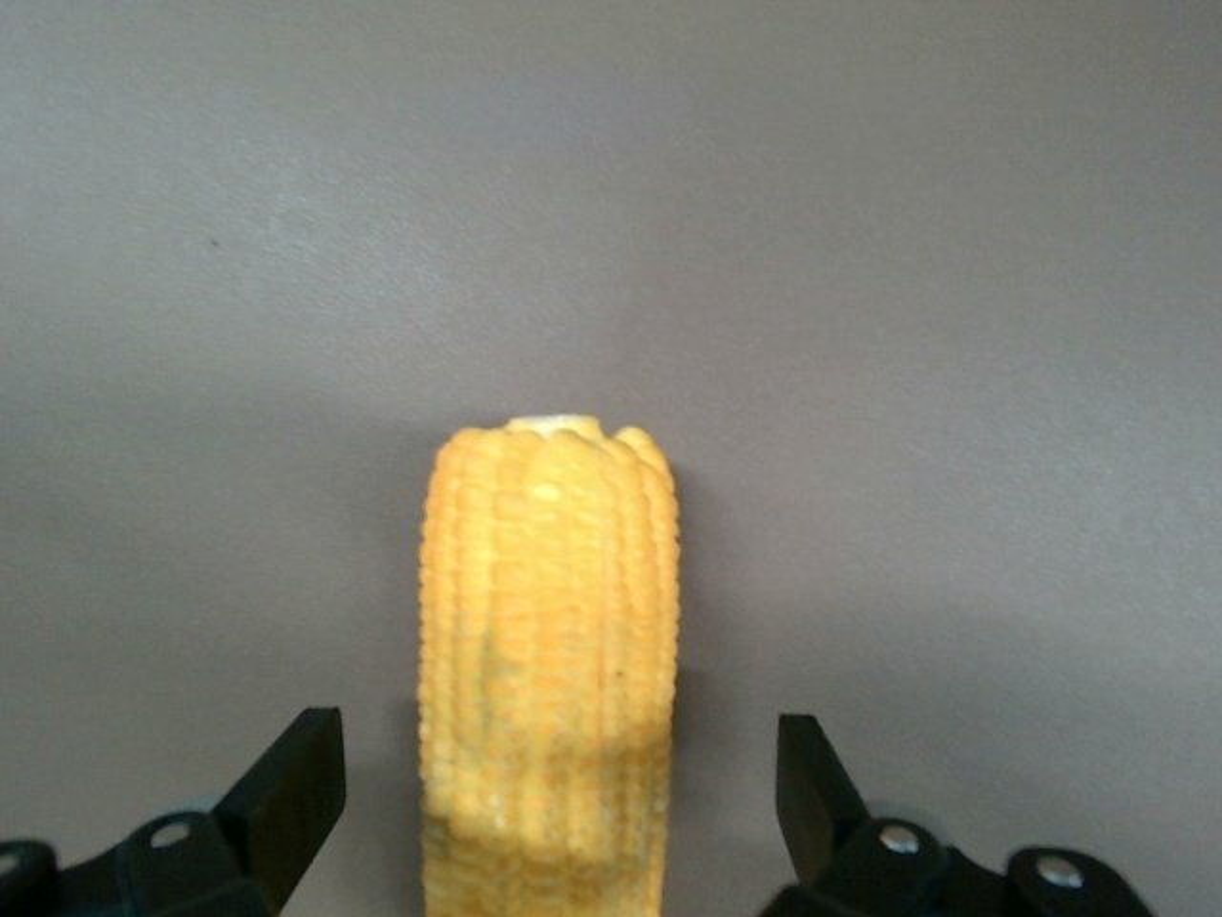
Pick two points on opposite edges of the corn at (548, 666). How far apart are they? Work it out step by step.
True span ~ 4.8 cm
Edges: (421, 666), (674, 666)
Span in the image = 674 - 421 = 253 px
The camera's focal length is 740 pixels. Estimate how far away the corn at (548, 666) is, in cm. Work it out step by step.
Depth = focal length * true span / span in the image = 740 * 4.8 / 253 = 14.0 cm
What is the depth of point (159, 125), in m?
0.18
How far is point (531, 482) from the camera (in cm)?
13.3
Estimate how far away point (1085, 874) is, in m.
0.09
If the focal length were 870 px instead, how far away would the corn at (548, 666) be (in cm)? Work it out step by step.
Depth = focal length * true span / span in the image = 870 * 4.8 / 253 = 16.5 cm
